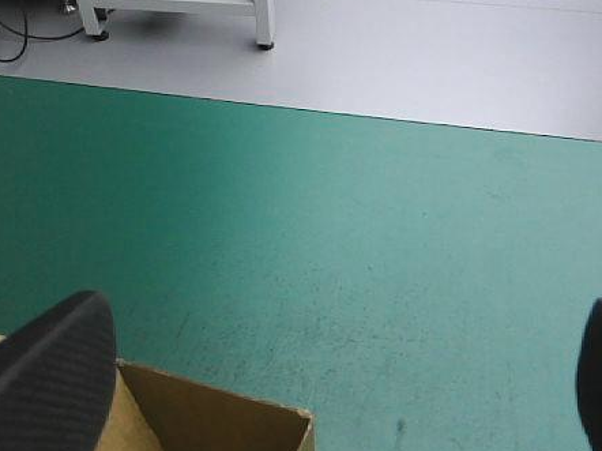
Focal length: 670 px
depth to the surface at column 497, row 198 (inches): 27
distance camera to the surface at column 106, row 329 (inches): 5
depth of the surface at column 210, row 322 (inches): 23
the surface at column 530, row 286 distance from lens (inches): 24
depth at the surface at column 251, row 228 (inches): 26
